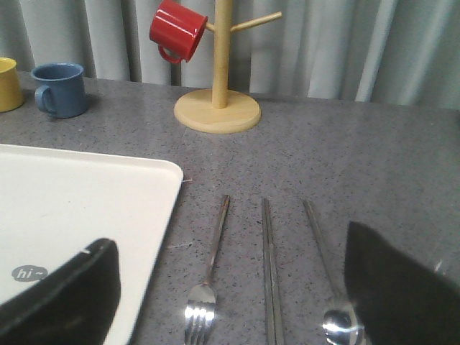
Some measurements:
What move in the gripper's own frame would carry the fingertips to the spoon located at [327, 276]?

right 0.092 m; down 0.151 m; forward 0.187 m

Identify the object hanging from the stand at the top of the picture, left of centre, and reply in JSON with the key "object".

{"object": "red mug"}

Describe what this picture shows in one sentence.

A robot gripper's view of a dark speckled countertop with cutlery laid out beside a white tray, and mugs and a wooden stand towards the back.

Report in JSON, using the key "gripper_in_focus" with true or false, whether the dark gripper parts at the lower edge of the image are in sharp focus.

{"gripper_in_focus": false}

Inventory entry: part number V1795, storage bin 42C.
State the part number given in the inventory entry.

The part number is V1795.

Is the chopsticks located at [267, 273] positioned less than 0.11 m from the arm's fingertips?

nope

Estimate the vertical offset, in the gripper's own frame, from the end-effector axis to the fork located at [205, 281].

down 0.148 m

How far should I advance the hand so its fingertips are level with the fork located at [205, 281]?

~0.174 m

